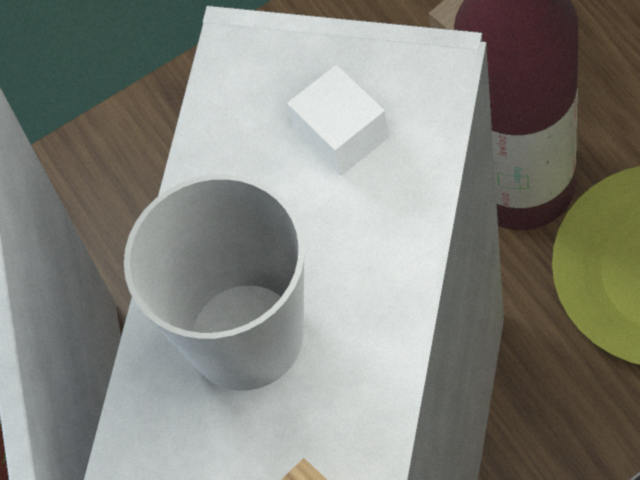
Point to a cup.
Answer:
[222,277]

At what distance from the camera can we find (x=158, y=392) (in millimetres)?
965

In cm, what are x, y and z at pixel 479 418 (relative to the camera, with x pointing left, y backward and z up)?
(-11.7, -129.4, -13.1)

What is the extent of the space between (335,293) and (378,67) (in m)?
0.148

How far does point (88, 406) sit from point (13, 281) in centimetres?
18.1

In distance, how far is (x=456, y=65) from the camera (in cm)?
103.5

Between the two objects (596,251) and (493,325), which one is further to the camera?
(596,251)

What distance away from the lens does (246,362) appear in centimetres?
90.8

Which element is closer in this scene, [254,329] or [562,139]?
[254,329]

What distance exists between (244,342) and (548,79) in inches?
17.33

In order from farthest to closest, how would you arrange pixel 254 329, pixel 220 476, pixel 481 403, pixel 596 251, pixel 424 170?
pixel 596 251
pixel 481 403
pixel 424 170
pixel 220 476
pixel 254 329

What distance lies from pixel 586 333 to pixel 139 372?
498mm

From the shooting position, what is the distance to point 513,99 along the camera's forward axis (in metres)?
1.249

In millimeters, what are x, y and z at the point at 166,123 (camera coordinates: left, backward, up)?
(132, -1518, 100)

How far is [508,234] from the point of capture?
4.698 feet

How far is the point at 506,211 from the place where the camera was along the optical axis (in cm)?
140.7

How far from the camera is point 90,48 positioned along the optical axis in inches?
95.87

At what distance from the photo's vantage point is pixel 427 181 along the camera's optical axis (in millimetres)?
1003
